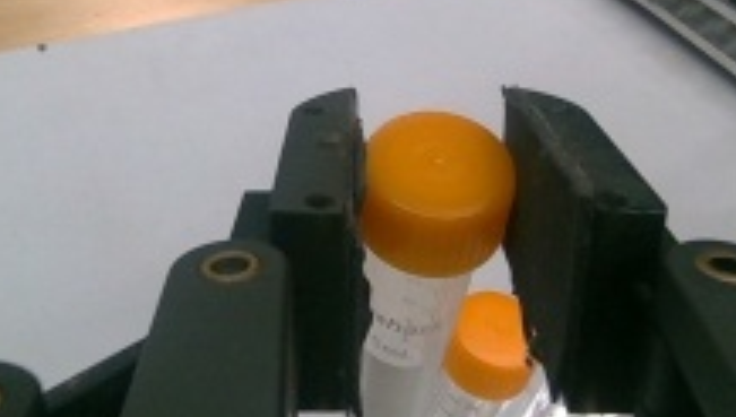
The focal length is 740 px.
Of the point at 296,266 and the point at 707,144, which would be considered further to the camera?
the point at 707,144

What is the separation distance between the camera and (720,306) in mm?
68

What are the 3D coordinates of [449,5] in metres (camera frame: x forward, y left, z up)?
(0.472, -0.053, 0.133)

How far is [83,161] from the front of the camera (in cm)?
33.7

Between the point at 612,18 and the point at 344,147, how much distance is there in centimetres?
44.6

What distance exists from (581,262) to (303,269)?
0.030 metres

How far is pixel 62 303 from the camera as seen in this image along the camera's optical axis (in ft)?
0.940

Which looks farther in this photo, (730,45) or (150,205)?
(730,45)

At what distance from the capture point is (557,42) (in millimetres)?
458

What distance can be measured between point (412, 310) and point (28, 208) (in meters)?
0.257

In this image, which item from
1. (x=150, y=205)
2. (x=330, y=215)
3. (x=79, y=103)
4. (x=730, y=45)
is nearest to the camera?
(x=330, y=215)

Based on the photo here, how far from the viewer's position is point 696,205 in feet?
1.226

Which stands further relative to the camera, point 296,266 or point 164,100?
point 164,100

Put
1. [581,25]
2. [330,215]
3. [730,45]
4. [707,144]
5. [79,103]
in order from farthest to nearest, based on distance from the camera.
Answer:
[581,25] > [730,45] > [707,144] > [79,103] > [330,215]

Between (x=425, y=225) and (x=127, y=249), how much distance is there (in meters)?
0.238

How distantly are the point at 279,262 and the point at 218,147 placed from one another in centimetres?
29.2

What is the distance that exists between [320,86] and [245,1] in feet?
0.398

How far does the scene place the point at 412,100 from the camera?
40.1 centimetres

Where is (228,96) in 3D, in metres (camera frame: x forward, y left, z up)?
(0.381, 0.073, 0.059)

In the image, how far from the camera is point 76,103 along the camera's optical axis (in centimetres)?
36.3

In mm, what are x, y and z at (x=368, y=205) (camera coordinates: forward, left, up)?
(99, 0, 1)

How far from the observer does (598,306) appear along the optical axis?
82mm

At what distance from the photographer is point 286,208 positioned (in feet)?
0.259
